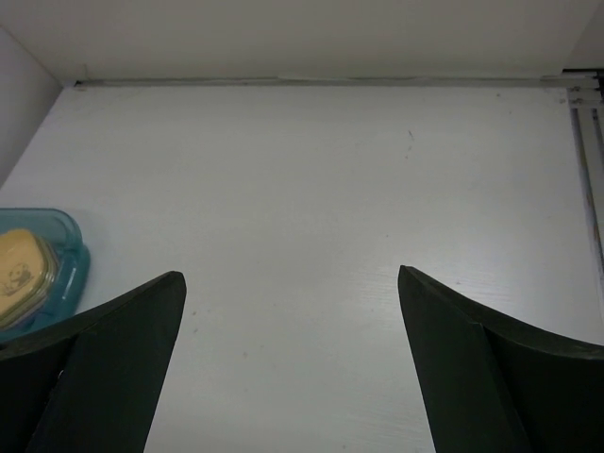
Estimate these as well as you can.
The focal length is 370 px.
Compute the depth of the surface at (448, 230) in camera coordinates. Measure in millimeters. Digits only. 567
what is distance of the surface at (139, 194) to the camera
Measure in millimeters. Digits only. 706
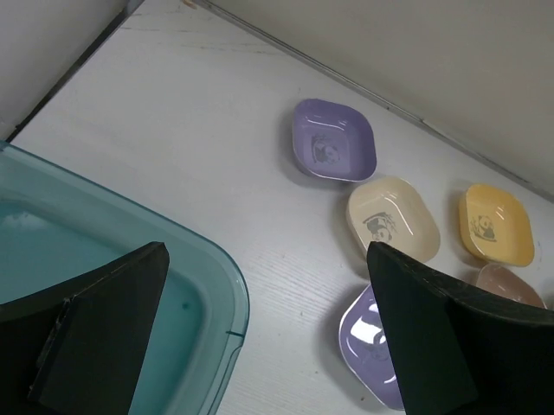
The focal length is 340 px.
Compute the depth of the surface at (454, 328) in camera coordinates. Measure in millimeters. Digits only. 78
what is distance of the surface at (16, 118) to the camera
Measure in millimeters. Digits only. 436
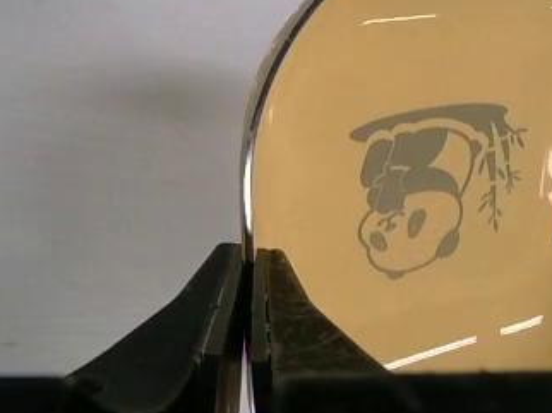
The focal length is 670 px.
Compute the depth of the surface at (275, 273) in camera coordinates. Measure in millimeters. Digits only. 124
what is distance of the surface at (549, 11) to the camera
Measure in millimeters. Digits only. 167
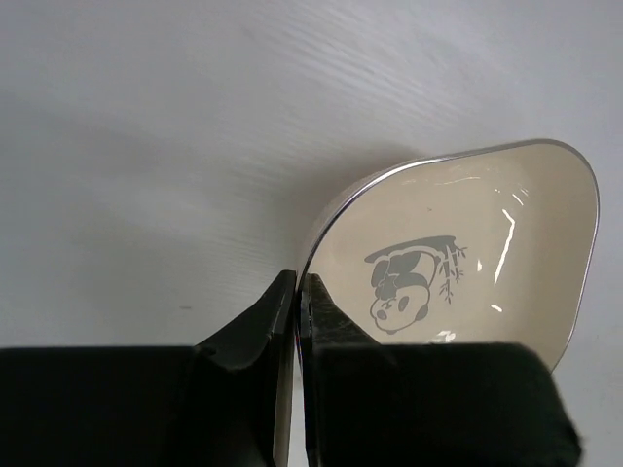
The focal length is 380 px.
Compute the depth of the surface at (91, 78) in camera coordinates. Measure in millimeters. Digits only. 175
what is distance of the surface at (389, 140) to the camera
Measure in millimeters. Digits only. 210
